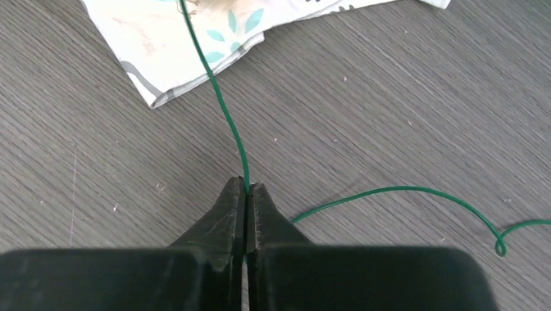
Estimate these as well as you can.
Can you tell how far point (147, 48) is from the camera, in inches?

6.7 inches.

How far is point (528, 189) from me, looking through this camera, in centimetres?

21.4 centimetres.

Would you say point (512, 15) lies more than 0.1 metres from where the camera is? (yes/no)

Yes.

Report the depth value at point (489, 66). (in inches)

8.6 inches.

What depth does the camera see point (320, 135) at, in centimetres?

19.1 centimetres.

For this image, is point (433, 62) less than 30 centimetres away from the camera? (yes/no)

Yes.

